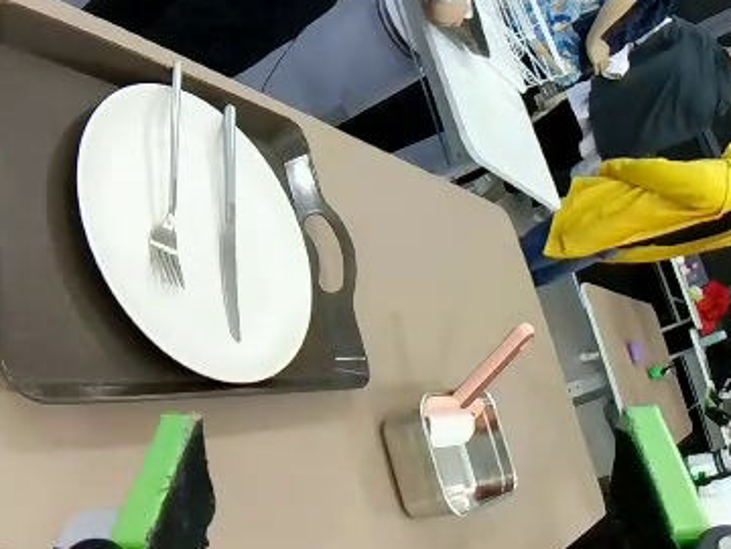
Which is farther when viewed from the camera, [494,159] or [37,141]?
[494,159]

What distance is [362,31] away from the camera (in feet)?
10.74

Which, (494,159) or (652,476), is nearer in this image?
(652,476)

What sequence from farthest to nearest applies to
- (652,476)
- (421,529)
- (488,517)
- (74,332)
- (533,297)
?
(533,297) → (488,517) → (421,529) → (74,332) → (652,476)

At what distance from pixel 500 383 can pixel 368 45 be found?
100.51 inches

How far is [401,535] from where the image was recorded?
0.68 m

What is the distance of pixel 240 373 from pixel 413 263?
16.12 inches

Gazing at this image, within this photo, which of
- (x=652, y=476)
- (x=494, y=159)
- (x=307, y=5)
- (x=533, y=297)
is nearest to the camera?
(x=652, y=476)

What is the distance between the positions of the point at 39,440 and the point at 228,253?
24.1cm

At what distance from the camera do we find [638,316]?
2.54 metres

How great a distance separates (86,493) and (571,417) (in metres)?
0.97

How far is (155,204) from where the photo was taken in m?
0.55

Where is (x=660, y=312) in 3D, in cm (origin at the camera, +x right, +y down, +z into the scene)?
(168.6, 23.2, 399.5)

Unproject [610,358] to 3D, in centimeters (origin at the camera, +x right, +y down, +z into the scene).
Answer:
(69.9, 24.8, 203.3)

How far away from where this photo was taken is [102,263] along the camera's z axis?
18.50 inches

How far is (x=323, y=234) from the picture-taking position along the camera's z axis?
0.77 metres

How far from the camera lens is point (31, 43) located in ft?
1.61

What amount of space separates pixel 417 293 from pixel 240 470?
409mm

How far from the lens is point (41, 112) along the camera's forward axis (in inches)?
19.34

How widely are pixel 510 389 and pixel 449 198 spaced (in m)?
0.30

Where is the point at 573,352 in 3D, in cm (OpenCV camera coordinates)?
(63.3, 24.4, 218.8)

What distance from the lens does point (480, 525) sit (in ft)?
2.66

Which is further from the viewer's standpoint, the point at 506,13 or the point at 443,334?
the point at 506,13
